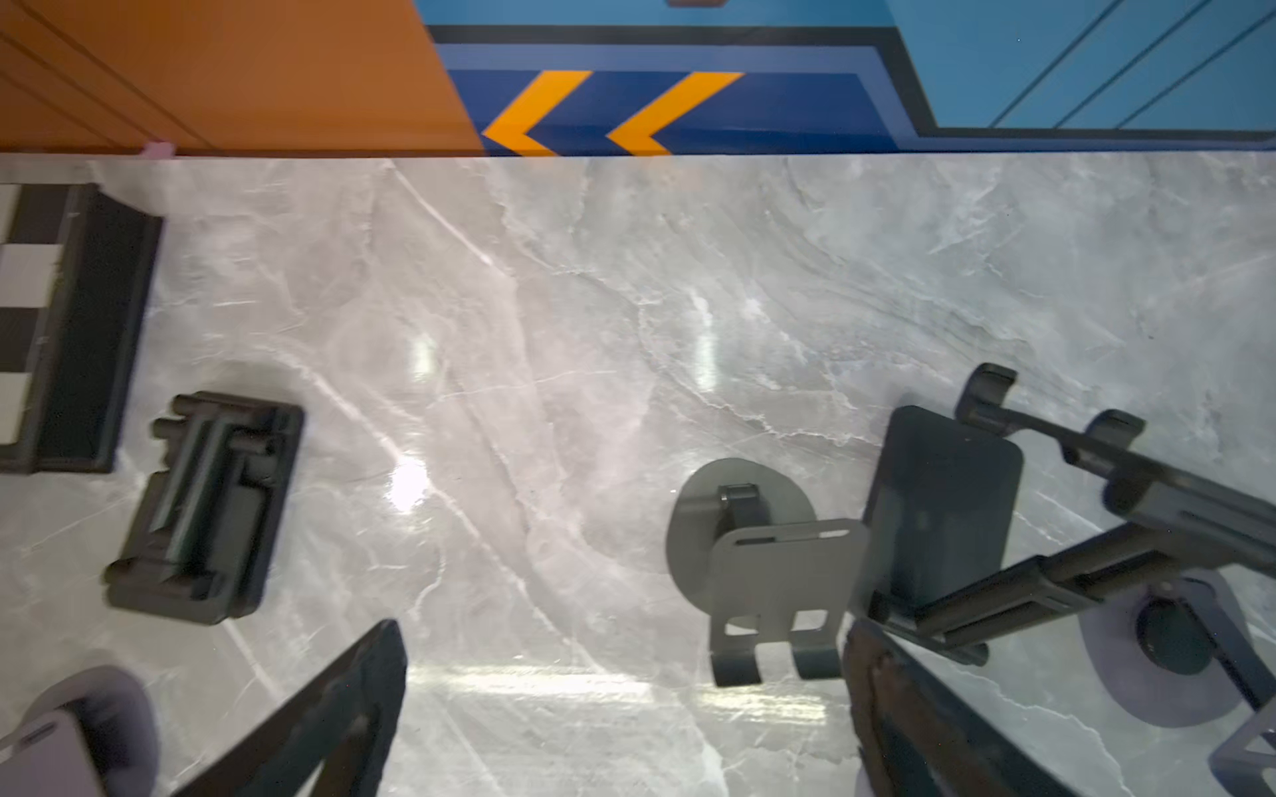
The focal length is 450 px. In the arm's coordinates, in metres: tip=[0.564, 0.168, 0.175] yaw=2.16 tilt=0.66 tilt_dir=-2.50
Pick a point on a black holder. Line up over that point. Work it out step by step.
Black holder: pixel (193, 566)
Going straight down, the gripper lands at: (637, 542)
Error right in the image ~ -0.235 m
Error up in the image ~ -0.011 m
Image right, in the arm's axes = (cos(yaw), sin(yaw)) = (cos(2.16), sin(2.16)) = (-0.556, 0.831)
Image up, in the arm's axes = (-sin(yaw), cos(yaw)) = (-0.831, -0.556)
Move = error right * image right + error up * image up = -0.235 * (-0.556, 0.831) + (-0.011) * (-0.831, -0.556) = (0.140, -0.189) m
Target = tip + move = (0.564, 0.168) + (0.140, -0.189) = (0.704, -0.021) m
Distance to move = sqrt(0.140**2 + (-0.189)**2) = 0.235 m
Already lined up (within 0.02 m)? 0.235 >= 0.02, so no
